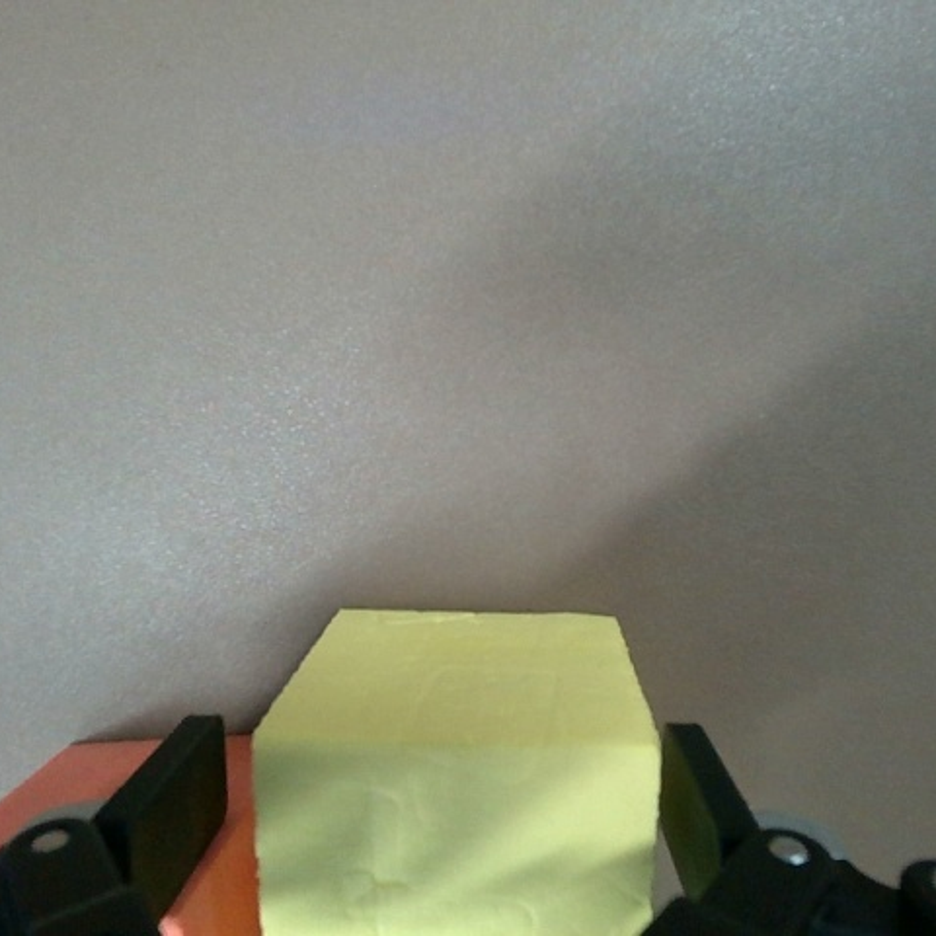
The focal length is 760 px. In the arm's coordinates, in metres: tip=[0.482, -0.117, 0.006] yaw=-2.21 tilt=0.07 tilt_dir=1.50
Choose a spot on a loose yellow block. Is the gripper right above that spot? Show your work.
Loose yellow block: at (455, 782)
Where the gripper would land: (444, 762)
Gap right in the image ≈ 0.008 m
Gap up in the image ≈ 0.021 m (measured parallel to the ground, though from here the point appears below the landing spot)
Image right, in the arm's axes = (cos(yaw), sin(yaw)) = (cos(-2.21), sin(-2.21)) = (-0.597, -0.803)
Image up, in the arm's axes = (-sin(yaw), cos(yaw)) = (0.803, -0.597)
Move = gap right · image right + gap up · image up = 0.008 · (-0.597, -0.803) + 0.021 · (0.803, -0.597) = (0.012, -0.019) m
Goal = tip + move = (0.482, -0.117) + (0.012, -0.019) = (0.494, -0.136) m
Distance to move = √(0.012² + (-0.019)²) = 0.022 m
Lined up (within 0.02 m)? 0.022 ≥ 0.02, so no
